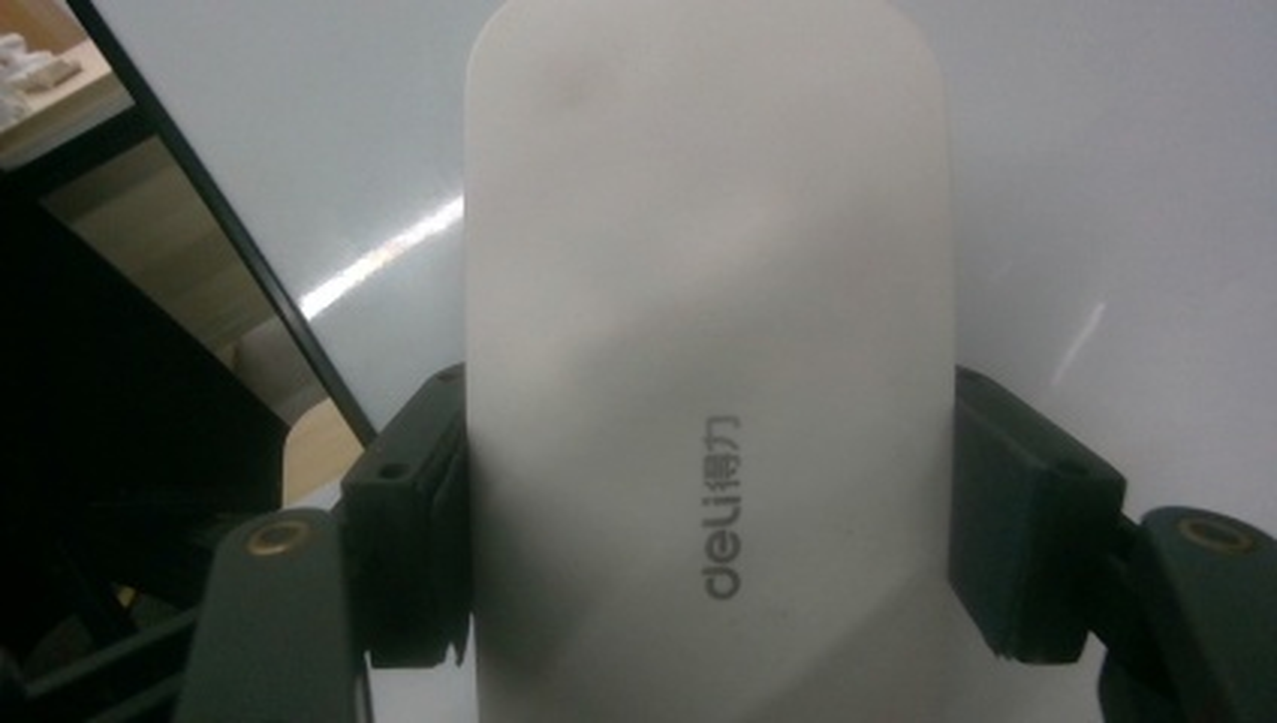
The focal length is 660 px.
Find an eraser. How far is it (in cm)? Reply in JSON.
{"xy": [709, 363], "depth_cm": 8.5}
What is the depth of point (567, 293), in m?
0.09
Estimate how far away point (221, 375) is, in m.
1.12
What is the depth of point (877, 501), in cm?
8.7
